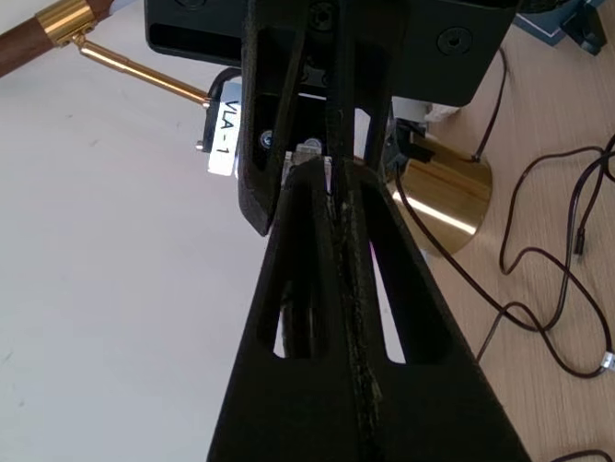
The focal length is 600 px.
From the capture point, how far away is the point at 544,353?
46.3cm

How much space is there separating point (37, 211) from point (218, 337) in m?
0.198

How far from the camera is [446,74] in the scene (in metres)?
0.197

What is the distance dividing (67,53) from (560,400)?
574 mm

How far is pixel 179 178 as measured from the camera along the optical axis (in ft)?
1.997

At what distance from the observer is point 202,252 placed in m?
0.574

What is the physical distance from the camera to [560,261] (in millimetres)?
487

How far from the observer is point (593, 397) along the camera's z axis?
40.9 centimetres

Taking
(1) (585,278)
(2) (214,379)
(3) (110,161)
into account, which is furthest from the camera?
(3) (110,161)

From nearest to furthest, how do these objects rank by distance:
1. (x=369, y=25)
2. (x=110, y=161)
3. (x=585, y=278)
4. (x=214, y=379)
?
(x=369, y=25), (x=585, y=278), (x=214, y=379), (x=110, y=161)

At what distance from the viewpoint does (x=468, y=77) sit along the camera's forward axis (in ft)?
0.650

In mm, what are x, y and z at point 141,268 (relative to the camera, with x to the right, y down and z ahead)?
(-149, 33, 539)

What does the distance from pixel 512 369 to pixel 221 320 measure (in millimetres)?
250

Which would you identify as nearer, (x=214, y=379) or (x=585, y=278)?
(x=585, y=278)

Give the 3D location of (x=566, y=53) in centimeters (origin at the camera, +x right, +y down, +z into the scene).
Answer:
(25.6, -17.6, 58.9)

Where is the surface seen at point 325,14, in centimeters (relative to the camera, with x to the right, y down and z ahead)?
(0.6, -6.1, 16.7)

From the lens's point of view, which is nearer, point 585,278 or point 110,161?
point 585,278

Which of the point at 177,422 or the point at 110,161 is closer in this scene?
the point at 177,422

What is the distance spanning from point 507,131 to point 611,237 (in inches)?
8.31

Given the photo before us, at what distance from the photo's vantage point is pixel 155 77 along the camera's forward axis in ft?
1.919

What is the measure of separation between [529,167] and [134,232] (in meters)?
0.377

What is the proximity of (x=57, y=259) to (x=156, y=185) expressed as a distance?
0.125m

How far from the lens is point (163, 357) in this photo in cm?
50.5
